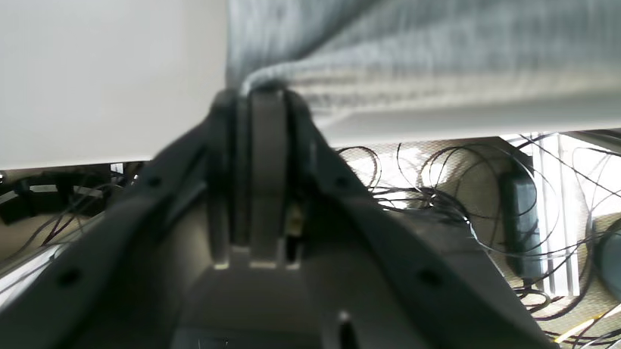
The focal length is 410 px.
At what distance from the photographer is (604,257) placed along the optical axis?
0.941 m

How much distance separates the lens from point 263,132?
0.315 ft

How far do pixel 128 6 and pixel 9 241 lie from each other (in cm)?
122.8

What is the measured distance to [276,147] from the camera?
0.095m

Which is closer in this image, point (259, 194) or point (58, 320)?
point (58, 320)

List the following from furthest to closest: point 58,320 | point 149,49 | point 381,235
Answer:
point 149,49
point 381,235
point 58,320

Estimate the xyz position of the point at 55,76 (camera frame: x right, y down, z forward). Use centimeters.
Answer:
(-12.8, -4.9, 18.9)

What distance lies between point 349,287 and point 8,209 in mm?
1303

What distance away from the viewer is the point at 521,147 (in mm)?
898

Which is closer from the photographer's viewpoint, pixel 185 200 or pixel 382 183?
pixel 185 200

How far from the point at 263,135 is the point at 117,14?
0.428ft

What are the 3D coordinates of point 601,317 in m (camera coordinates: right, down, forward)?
(0.602, 0.296, 0.972)

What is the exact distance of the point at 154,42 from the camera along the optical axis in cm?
17.7

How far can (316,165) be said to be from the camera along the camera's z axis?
9.3cm

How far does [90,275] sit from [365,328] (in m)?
0.045

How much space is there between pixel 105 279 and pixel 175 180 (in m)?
0.028

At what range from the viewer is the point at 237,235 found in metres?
0.101

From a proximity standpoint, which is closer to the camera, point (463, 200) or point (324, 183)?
point (324, 183)

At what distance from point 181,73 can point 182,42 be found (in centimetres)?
1.4

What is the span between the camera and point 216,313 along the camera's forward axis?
1.786 ft

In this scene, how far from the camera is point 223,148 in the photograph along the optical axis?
95 millimetres

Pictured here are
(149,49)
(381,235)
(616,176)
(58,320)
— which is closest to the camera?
(58,320)

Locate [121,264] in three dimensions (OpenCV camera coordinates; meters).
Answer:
(-0.030, 0.014, 0.062)
